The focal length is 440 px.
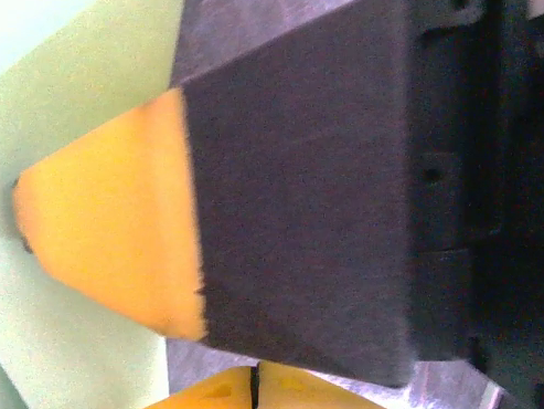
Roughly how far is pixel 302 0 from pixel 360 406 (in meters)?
0.127

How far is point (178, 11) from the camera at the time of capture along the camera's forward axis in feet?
0.357

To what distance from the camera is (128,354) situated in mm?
95

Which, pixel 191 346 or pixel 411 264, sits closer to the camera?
pixel 411 264

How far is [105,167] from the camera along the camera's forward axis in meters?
0.060

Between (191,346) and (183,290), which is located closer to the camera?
(183,290)

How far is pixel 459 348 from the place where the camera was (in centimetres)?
7.3

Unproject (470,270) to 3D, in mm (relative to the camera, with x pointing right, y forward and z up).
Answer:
(33, 73, -11)

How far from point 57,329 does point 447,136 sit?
80 millimetres

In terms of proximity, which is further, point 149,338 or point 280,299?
point 149,338

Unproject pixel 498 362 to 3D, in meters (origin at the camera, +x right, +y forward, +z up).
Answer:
(0.037, 0.070, -0.026)

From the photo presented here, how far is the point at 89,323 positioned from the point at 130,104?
0.049 metres

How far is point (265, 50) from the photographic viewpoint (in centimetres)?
5.5

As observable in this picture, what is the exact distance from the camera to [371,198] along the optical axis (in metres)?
0.059

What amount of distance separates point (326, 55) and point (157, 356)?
0.078m

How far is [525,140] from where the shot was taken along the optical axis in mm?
67

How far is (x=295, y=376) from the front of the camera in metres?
0.081

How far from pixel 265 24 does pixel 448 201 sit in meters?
0.089

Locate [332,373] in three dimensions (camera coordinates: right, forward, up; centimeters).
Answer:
(0.9, 6.4, -2.5)

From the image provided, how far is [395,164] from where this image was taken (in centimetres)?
5.9
